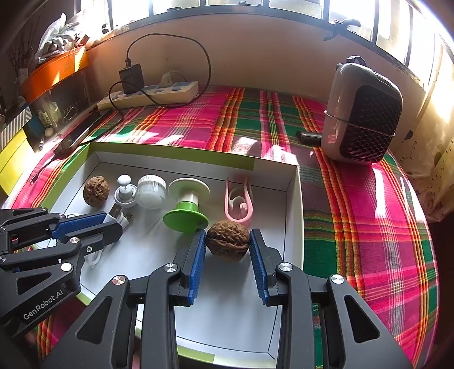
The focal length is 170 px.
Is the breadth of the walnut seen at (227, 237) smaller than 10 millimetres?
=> No
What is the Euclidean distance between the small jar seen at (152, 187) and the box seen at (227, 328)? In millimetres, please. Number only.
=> 121
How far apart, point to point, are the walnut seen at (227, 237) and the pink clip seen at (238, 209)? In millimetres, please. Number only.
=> 31
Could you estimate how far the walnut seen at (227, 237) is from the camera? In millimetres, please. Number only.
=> 108
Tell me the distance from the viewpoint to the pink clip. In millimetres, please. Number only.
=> 134
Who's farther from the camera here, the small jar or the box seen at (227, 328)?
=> small jar
